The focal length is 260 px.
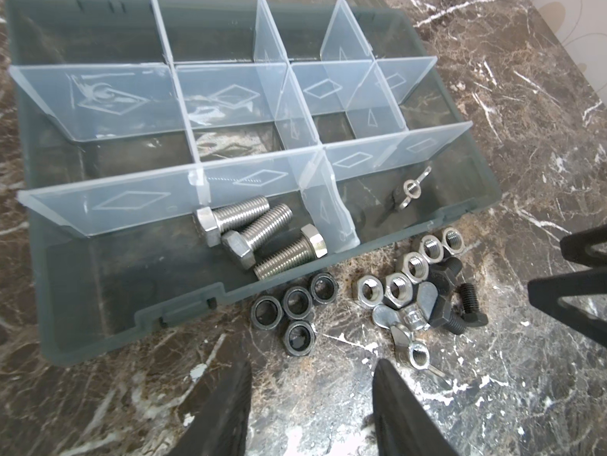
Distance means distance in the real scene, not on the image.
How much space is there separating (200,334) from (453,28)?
0.47 m

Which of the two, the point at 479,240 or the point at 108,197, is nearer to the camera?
the point at 108,197

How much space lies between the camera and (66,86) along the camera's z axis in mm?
145

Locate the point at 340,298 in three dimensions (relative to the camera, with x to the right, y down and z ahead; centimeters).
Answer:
(2.9, 5.0, 19.8)

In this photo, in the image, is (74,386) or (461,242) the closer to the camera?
(74,386)

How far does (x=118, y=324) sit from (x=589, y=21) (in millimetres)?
797

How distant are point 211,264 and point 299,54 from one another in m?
0.21

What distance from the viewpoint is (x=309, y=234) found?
177mm

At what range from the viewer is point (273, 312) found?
0.18 m

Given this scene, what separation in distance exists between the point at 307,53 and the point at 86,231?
0.761 ft

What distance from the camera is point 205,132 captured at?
208mm

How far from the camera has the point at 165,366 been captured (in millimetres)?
158

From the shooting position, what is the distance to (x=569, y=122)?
365 millimetres

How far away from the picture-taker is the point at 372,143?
0.18 meters

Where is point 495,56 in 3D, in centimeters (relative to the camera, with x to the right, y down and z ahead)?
(27.9, -23.2, 36.6)

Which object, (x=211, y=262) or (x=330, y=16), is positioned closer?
(x=211, y=262)

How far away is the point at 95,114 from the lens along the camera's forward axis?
166 mm
